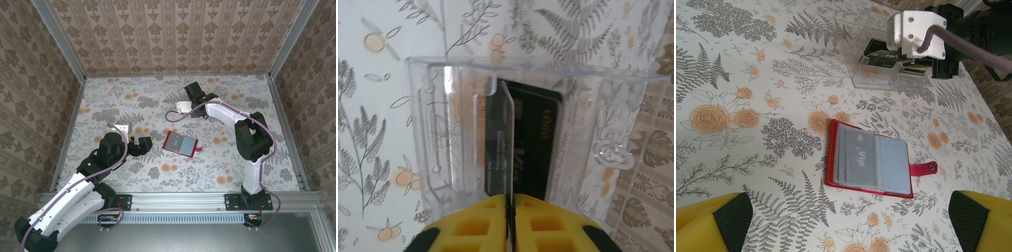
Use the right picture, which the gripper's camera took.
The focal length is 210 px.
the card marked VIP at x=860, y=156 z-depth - 0.318m
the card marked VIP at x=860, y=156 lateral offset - 0.021m right
